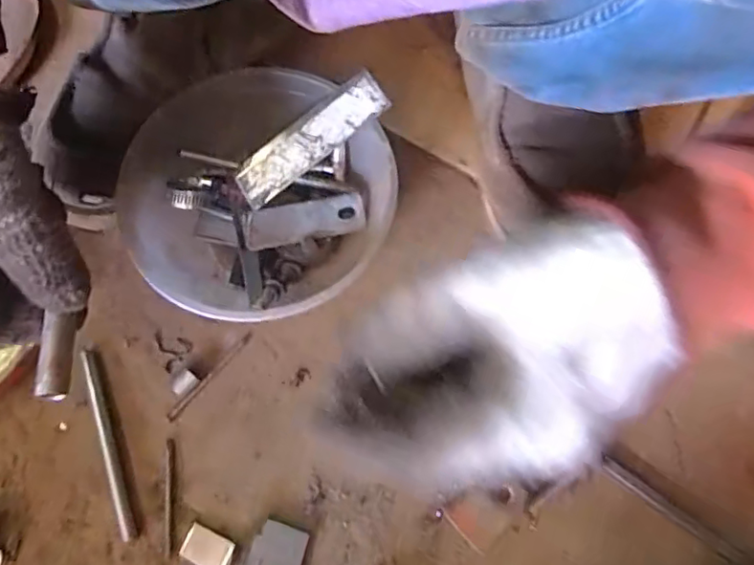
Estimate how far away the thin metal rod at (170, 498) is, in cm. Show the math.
Edges: (170, 437), (169, 557)
True span ~ 7.4 cm
Span in pixels = sqrt((170 - 169)**2 + (557 - 437)**2) = 120 px
Focal length ~ 580 px
Depth = focal length * true span / span in pixels = 580 * 7.4 / 120 = 35.8 cm
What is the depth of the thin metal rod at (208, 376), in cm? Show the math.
Edges: (250, 331), (167, 420)
True span ~ 8.2 cm
Span in pixels = sqrt((250 - 167)**2 + (420 - 331)**2) = 122 px
Depth = focal length * true span / span in pixels = 580 * 8.2 / 122 = 39.0 cm
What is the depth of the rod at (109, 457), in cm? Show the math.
Edges: (86, 347), (131, 541)
True span ~ 12.8 cm
Span in pixels = sqrt((131 - 86)**2 + (541 - 347)**2) = 199 px
Depth = focal length * true span / span in pixels = 580 * 12.8 / 199 = 37.3 cm
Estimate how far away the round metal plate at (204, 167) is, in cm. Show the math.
Edges: (116, 195), (398, 195)
True span ~ 18.9 cm
Span in pixels = 398 - 116 = 282 px
Depth = focal length * true span / span in pixels = 580 * 18.9 / 282 = 38.9 cm
